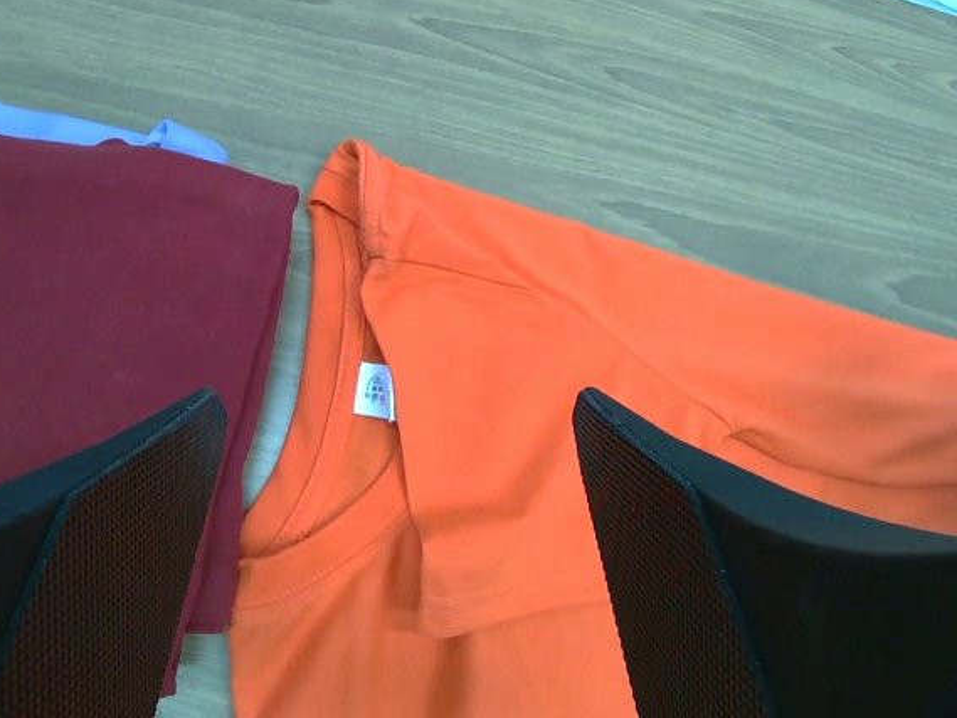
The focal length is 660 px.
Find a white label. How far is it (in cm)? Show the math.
Position in the image: (375, 399)
Endpoints: (373, 415), (380, 364)
Size in pixels = √((380 − 373)² + (415 − 364)²) = 51 px
Physical size ≈ 2.5 cm
Depth = focal length × physical size / size in pixels = 660 × 2.5 / 51 = 32.4 cm
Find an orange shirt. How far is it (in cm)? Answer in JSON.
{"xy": [421, 567], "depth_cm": 28.3}
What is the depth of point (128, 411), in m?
0.259
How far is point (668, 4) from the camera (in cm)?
43.4
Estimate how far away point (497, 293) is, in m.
0.341
